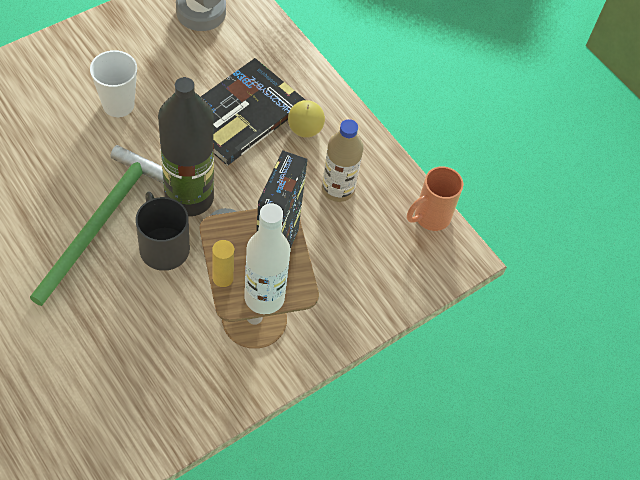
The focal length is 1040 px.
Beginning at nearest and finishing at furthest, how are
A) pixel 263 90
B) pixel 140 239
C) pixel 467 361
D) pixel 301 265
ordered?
pixel 301 265 → pixel 140 239 → pixel 263 90 → pixel 467 361

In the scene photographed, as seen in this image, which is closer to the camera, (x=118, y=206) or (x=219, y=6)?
(x=118, y=206)

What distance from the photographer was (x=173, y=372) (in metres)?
1.684

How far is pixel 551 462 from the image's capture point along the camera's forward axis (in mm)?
2445

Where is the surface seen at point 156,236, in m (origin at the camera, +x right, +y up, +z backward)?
(-0.284, 0.006, -1.806)

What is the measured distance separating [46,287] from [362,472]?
98.5 centimetres

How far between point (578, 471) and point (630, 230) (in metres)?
0.712

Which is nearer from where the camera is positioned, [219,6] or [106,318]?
[106,318]

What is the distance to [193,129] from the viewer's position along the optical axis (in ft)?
5.359

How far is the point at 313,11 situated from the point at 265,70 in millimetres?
1173

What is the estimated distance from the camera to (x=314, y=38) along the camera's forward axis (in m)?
3.055

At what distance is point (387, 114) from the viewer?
2934 millimetres

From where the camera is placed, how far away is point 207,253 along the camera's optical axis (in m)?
1.571

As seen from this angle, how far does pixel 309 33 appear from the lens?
306.4cm

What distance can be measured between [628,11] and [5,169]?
6.045 ft

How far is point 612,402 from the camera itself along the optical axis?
2537 mm

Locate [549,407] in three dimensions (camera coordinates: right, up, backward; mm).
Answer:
(556, -405, -2516)

